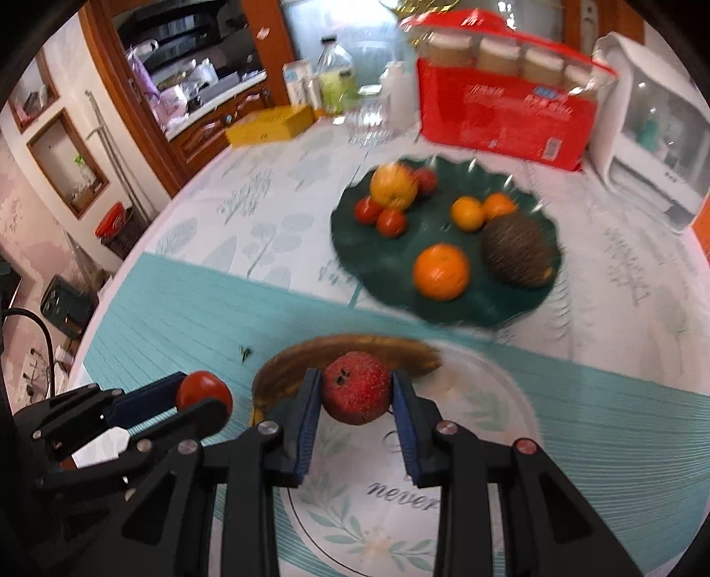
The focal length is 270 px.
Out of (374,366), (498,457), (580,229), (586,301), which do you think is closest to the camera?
(498,457)

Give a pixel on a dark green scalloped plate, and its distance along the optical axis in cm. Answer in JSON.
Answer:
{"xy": [386, 262], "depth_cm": 25.2}

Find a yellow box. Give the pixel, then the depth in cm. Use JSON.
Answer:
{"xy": [268, 124], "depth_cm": 43.6}

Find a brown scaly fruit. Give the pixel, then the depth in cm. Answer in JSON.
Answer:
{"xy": [519, 248], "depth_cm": 18.1}

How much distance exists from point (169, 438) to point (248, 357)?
14.9 cm

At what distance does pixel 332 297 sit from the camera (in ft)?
0.821

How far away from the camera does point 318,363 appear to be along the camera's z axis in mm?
186

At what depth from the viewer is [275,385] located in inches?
7.35

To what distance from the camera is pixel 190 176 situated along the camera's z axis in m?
1.032

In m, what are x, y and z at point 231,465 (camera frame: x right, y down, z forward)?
(-0.035, 0.045, 0.060)

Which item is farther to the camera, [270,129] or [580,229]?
[270,129]

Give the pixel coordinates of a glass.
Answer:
[368,121]

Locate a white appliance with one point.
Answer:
(652,147)

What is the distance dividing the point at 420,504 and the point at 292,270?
24.4 centimetres

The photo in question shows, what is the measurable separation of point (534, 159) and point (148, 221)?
1649mm

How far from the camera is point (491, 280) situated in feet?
0.728

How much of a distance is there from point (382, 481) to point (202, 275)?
297 mm

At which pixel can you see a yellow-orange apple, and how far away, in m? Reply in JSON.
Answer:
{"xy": [393, 185], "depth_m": 0.255}

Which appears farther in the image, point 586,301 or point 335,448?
point 586,301

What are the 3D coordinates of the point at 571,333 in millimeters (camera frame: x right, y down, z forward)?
(199, 27, 191)

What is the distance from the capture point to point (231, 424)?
20.1 centimetres

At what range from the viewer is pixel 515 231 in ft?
0.605

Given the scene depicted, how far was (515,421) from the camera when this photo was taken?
0.168m
